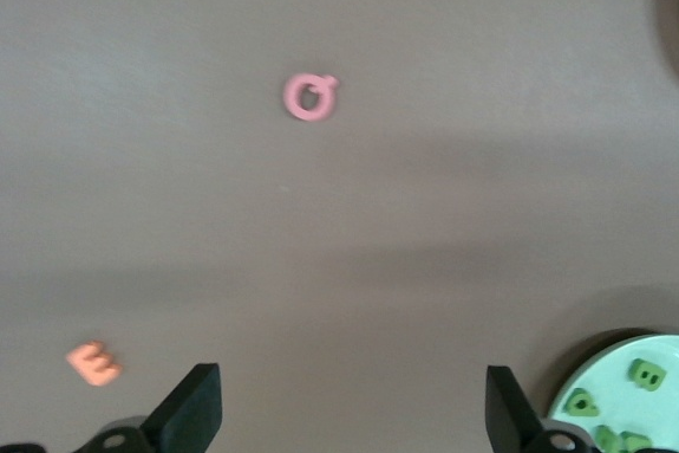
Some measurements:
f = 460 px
The physical length of the orange letter comes to roughly 3.7 centimetres.
